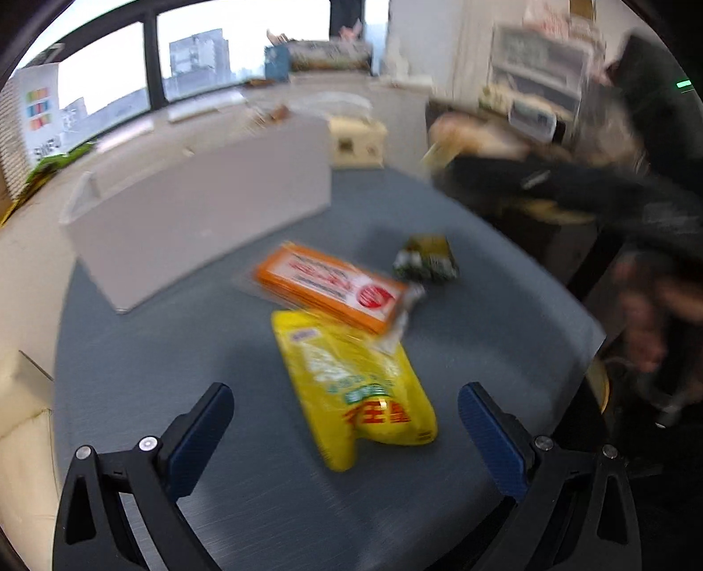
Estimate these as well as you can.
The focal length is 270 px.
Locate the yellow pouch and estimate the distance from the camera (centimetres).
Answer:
(357, 389), 15.2 cm
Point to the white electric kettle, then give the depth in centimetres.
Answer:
There isn't a white electric kettle in this view.
